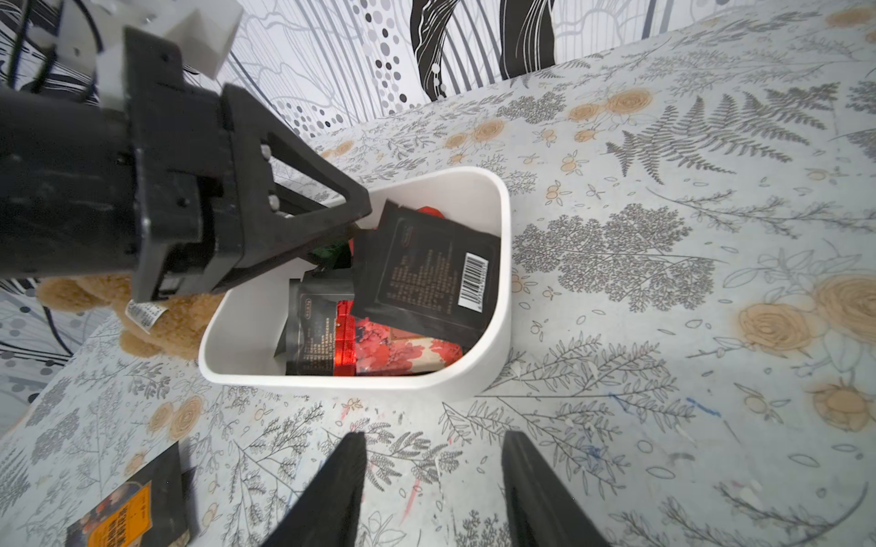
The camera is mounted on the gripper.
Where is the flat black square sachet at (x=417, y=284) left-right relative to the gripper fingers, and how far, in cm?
left by 1.2 cm
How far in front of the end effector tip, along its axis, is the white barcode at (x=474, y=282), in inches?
4.3 in
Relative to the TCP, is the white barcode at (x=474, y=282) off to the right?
yes
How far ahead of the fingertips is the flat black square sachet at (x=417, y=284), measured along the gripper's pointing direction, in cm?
10.7 cm
